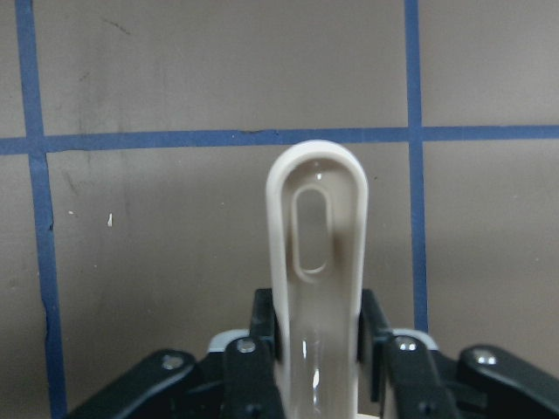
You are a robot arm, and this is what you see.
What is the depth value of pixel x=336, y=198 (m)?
About 0.135m from the camera.
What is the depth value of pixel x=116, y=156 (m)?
About 0.250m from the camera.
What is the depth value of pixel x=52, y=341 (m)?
About 0.250m from the camera.
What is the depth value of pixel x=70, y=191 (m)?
About 0.247m from the camera.
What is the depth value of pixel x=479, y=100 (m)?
About 0.281m from the camera.
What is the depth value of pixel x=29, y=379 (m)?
About 0.249m from the camera.
